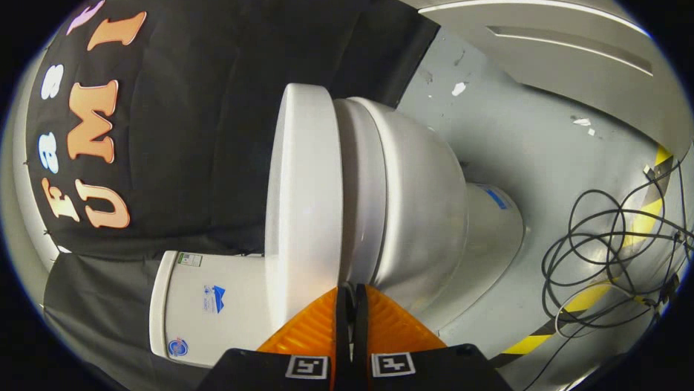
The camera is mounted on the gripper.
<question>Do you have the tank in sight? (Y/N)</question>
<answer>Y.</answer>
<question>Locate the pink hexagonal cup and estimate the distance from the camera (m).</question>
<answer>Not in frame.</answer>
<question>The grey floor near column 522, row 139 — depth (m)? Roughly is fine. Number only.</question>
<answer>0.49</answer>
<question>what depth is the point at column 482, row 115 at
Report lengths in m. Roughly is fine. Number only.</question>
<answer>0.64</answer>
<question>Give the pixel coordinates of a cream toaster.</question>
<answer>Not in this picture.</answer>
